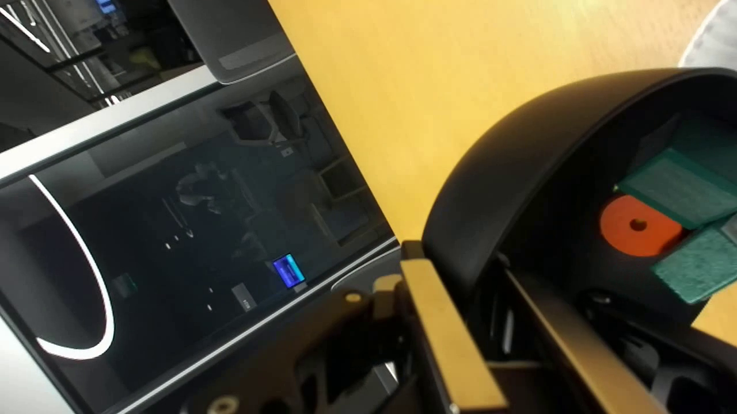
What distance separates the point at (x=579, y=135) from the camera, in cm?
11.2 centimetres
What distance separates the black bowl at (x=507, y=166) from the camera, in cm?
12.7 centimetres
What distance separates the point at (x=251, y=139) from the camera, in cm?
338.6 centimetres
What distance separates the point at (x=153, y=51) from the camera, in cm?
448.9 centimetres
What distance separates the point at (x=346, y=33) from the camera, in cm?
64.4 centimetres
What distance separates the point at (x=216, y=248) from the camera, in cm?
312.6 centimetres
